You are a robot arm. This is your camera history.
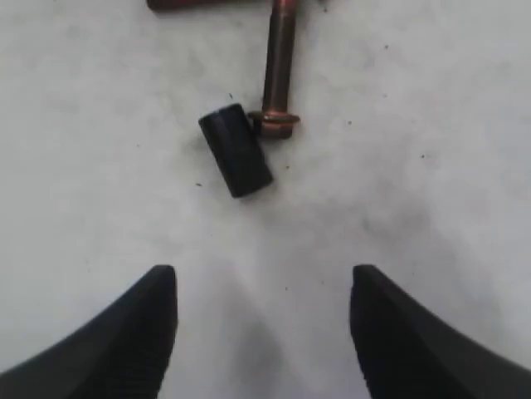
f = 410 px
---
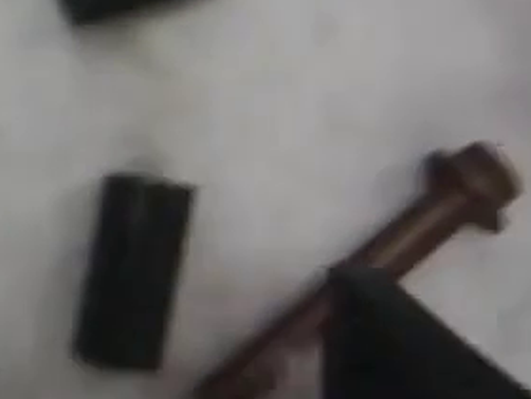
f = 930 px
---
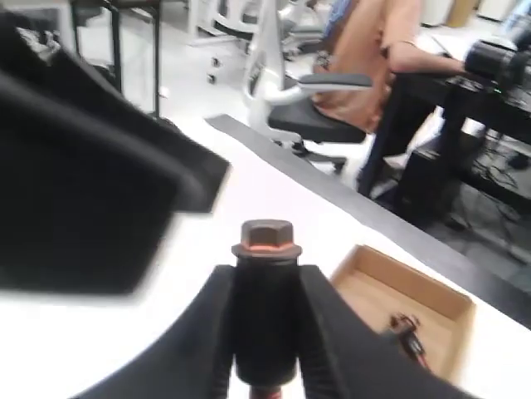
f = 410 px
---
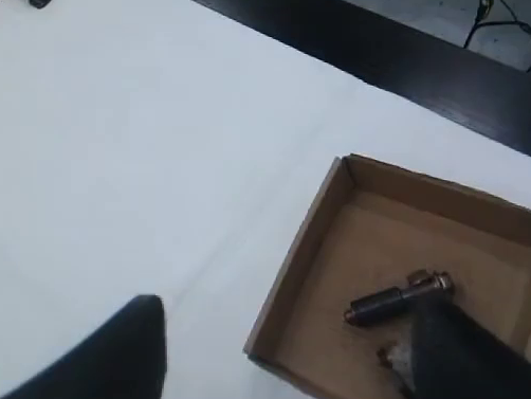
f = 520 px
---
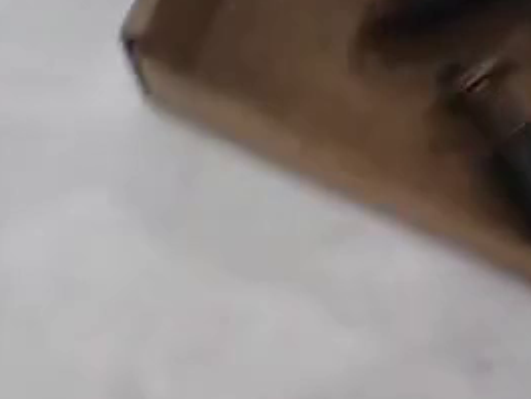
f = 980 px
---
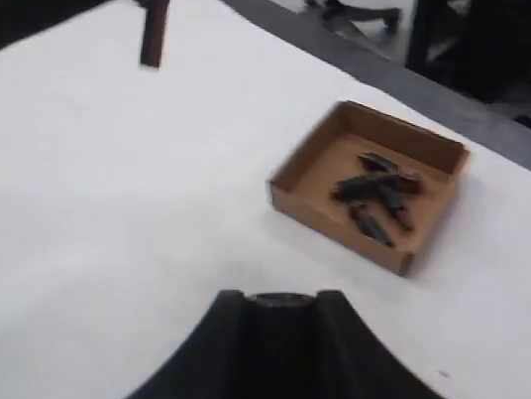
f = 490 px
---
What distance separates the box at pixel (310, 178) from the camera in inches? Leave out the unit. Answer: 21.0
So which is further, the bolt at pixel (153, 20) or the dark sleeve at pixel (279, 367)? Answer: bolt
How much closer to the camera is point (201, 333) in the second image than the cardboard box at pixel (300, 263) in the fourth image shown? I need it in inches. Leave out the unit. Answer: 6.4
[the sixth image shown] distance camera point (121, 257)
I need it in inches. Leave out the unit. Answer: 18.8
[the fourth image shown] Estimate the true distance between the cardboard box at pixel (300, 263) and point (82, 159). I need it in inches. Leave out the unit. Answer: 8.9
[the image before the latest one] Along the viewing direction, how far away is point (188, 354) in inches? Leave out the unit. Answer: 10.0
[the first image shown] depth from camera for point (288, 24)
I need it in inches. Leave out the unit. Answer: 6.1
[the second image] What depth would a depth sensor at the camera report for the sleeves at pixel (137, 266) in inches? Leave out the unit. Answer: 6.8
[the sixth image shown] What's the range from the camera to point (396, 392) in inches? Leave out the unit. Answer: 2.9
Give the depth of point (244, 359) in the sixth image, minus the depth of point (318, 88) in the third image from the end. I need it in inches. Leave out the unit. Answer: -13.0
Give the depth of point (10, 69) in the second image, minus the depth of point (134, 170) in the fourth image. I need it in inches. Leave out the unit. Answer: -10.7
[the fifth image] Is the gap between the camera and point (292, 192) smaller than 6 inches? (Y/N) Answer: N.
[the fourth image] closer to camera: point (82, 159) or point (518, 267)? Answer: point (518, 267)
